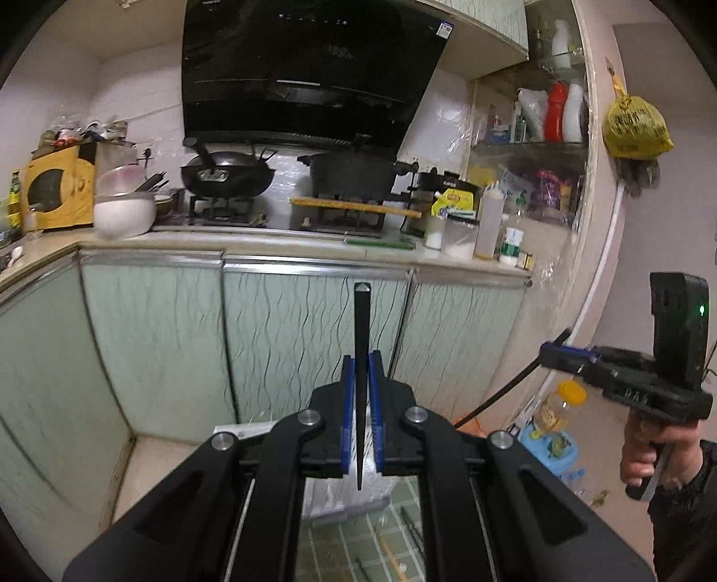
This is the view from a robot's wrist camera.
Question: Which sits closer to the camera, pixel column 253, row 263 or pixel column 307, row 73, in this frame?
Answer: Pixel column 253, row 263.

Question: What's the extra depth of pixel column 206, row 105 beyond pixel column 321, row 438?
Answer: 0.651 meters.

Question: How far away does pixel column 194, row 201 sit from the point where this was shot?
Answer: 0.751 meters.

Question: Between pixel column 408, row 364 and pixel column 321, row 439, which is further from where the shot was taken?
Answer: Pixel column 408, row 364.

